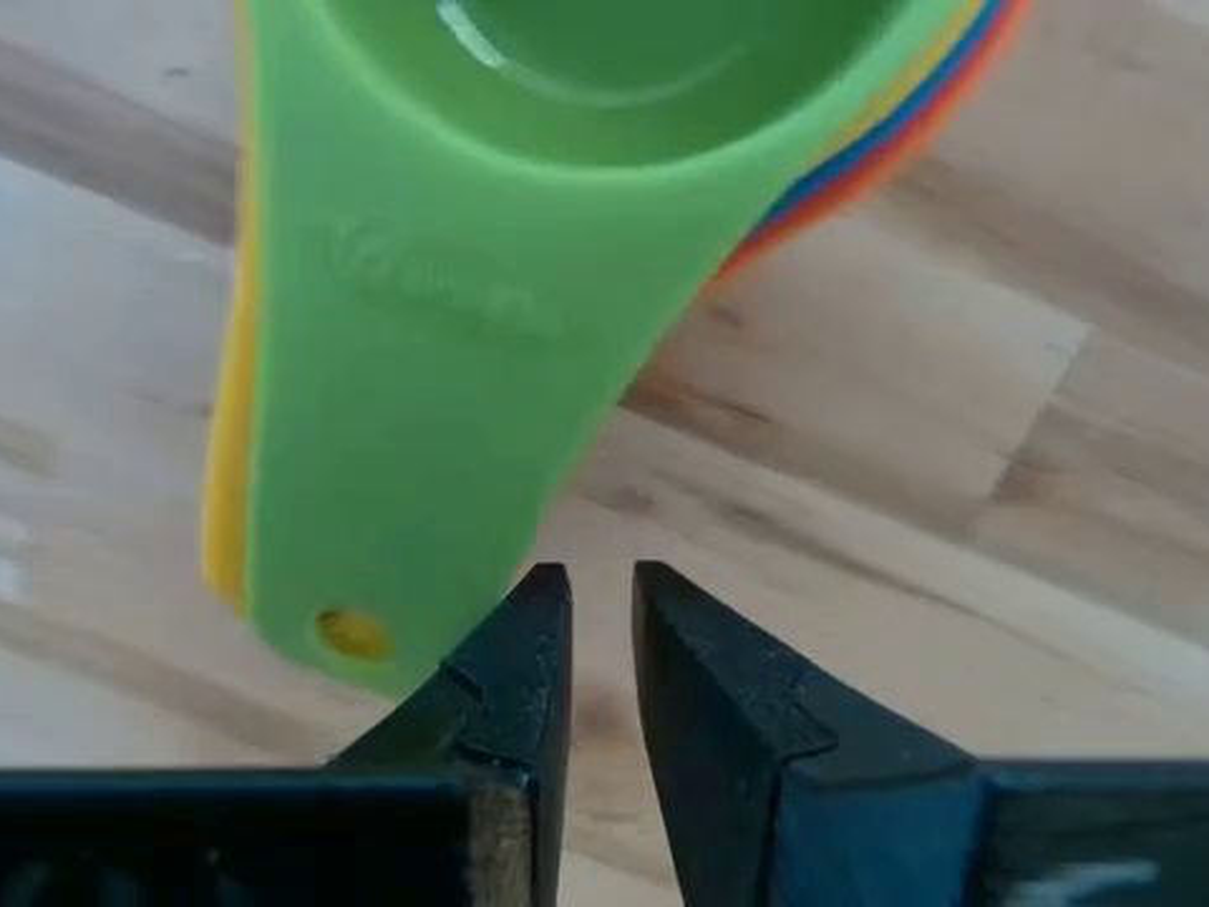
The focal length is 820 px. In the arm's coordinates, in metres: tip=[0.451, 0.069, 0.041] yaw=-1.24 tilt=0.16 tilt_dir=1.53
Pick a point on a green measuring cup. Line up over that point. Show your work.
Green measuring cup: at (525, 154)
Going straight down, the gripper lands at: (626, 486)
Gap right in the image ≈ -0.008 m
Gap up in the image ≈ 0.054 m
Image right, in the arm's axes = (cos(yaw), sin(yaw)) = (cos(-1.24), sin(-1.24)) = (0.325, -0.946)
Image up, in the arm's axes = (-sin(yaw), cos(yaw)) = (0.946, 0.325)
Move = gap right · image right + gap up · image up = -0.008 · (0.325, -0.946) + 0.054 · (0.946, 0.325) = (0.048, 0.025) m
Target = tip + move = (0.451, 0.069) + (0.048, 0.025) = (0.499, 0.094) m
Length of the move = √(0.048² + 0.025²) = 0.054 m
Lined up already (within 0.02 m)? 0.054 ≥ 0.02, so no
